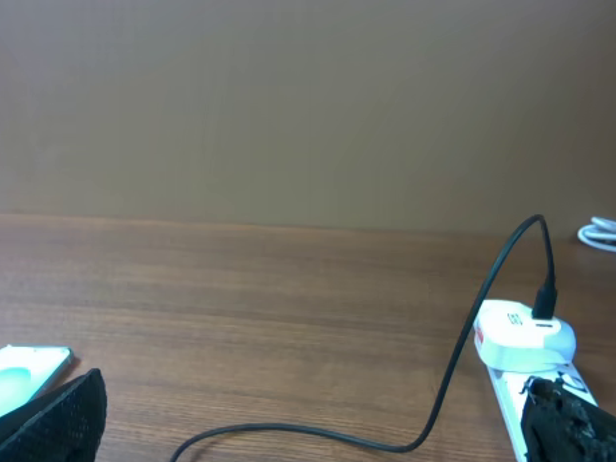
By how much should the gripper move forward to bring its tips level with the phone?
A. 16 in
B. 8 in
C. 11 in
B. 8 in
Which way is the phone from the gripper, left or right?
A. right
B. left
B. left
